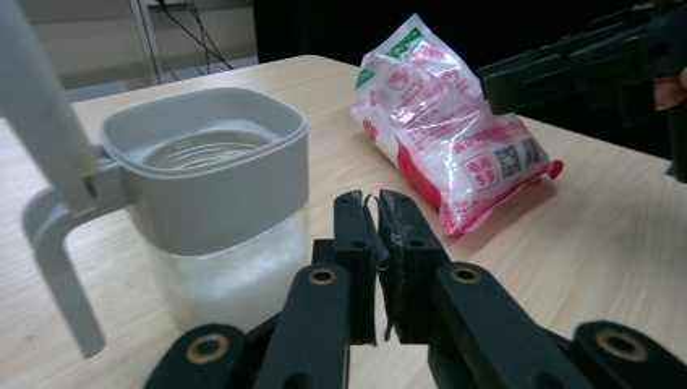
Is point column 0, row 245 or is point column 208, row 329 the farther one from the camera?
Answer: point column 0, row 245
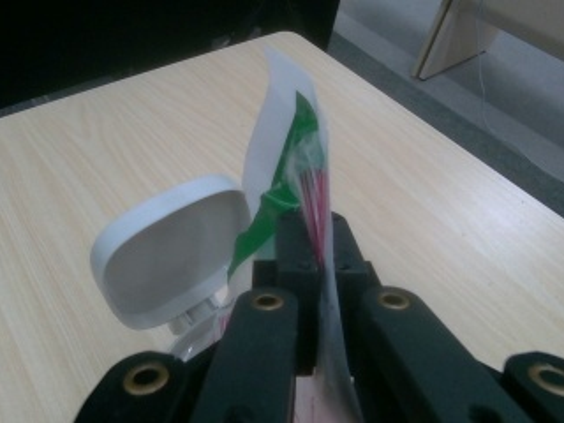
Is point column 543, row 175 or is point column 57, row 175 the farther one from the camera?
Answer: point column 543, row 175
